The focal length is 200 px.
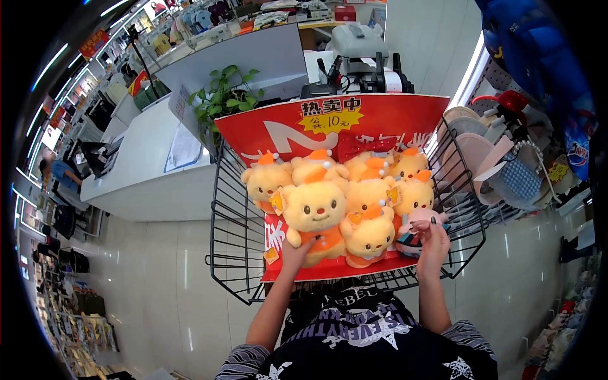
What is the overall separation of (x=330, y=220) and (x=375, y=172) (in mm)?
198

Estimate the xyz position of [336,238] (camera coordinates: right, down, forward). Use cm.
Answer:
(6.6, 10.0, 48.5)

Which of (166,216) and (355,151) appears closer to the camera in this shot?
(355,151)

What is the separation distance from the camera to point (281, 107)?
0.379 meters

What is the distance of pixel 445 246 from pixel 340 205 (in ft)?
0.790

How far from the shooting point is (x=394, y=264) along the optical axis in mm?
585

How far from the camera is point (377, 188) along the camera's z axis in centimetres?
51.1

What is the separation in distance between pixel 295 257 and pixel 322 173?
19.3 cm

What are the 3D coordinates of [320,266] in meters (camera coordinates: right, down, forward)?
(0.032, 0.220, 0.615)

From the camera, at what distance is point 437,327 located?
0.270 m

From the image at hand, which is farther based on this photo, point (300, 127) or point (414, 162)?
point (414, 162)

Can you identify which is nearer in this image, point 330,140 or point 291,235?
point 291,235

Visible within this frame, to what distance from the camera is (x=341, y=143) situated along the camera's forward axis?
0.498 metres

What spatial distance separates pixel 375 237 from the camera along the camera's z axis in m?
0.466

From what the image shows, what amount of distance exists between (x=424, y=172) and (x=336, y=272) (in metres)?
0.411

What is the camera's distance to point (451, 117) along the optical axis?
408 mm

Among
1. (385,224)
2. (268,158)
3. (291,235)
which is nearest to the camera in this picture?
(291,235)

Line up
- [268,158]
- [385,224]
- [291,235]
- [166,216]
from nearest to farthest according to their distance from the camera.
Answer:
[291,235], [385,224], [268,158], [166,216]

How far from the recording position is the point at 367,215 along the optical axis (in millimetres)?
486

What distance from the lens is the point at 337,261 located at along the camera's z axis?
62.8cm

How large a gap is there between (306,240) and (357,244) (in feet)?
0.445

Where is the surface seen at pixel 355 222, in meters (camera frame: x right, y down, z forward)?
(0.114, 0.059, 0.486)

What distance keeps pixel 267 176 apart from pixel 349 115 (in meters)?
0.275
